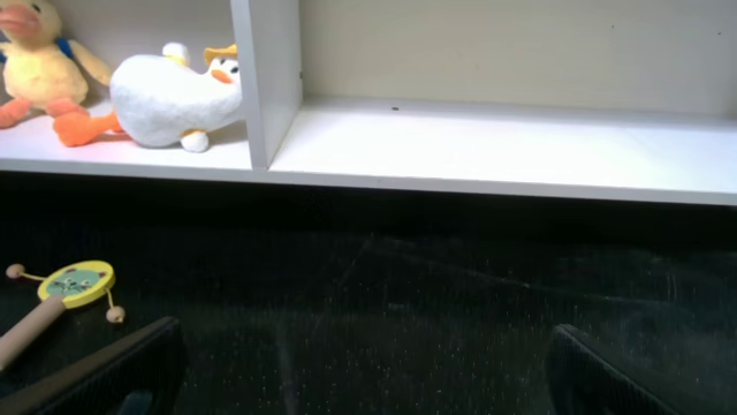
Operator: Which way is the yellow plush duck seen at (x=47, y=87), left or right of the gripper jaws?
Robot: left
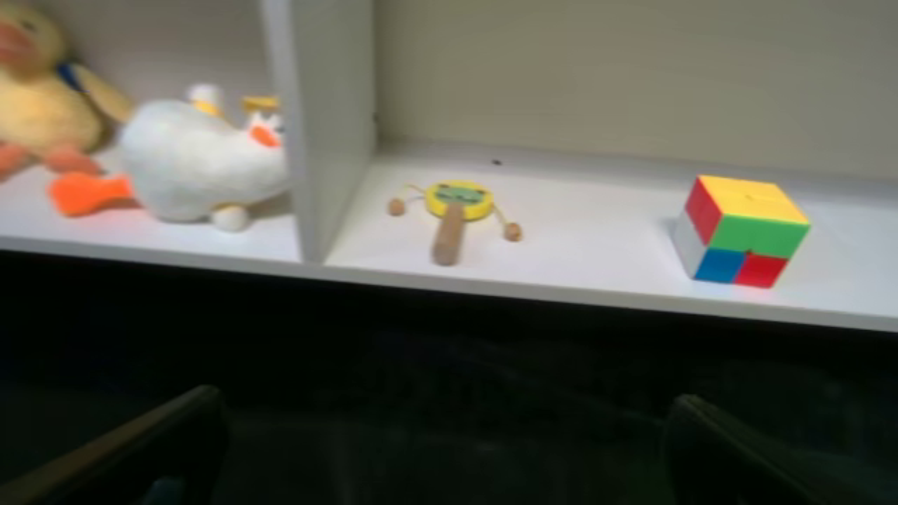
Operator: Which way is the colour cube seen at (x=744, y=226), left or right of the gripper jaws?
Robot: right
